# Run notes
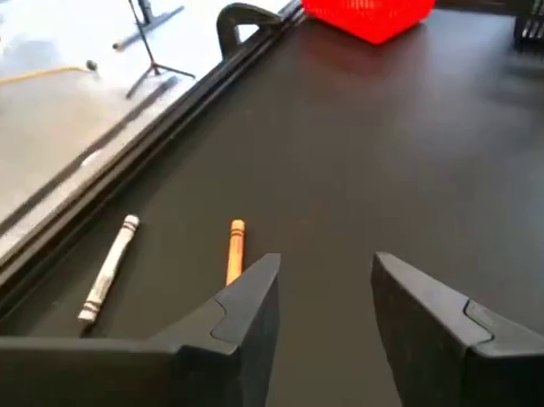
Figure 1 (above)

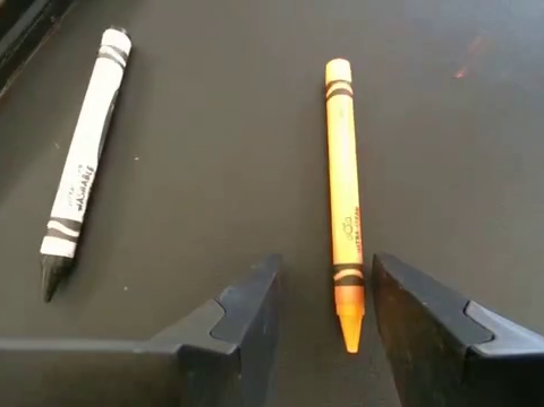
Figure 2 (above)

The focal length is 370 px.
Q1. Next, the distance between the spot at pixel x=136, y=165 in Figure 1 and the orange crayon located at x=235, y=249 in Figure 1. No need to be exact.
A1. They're about 12 cm apart.

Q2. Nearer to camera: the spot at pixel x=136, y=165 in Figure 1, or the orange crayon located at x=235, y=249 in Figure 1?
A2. the orange crayon located at x=235, y=249 in Figure 1

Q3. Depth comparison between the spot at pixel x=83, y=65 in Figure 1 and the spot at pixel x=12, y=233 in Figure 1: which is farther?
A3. It's the spot at pixel x=83, y=65 in Figure 1.

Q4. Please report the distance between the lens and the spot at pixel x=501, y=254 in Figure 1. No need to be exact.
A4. 22 cm, roughly.

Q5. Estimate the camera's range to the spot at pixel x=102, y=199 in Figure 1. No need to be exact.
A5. Its depth is about 28 cm.

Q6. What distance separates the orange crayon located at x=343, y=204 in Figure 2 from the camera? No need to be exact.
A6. It's 11 cm away.

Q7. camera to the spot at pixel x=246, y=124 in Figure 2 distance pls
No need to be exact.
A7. Somewhere near 12 cm.

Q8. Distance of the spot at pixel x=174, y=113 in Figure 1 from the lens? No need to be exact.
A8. 33 cm from the camera.

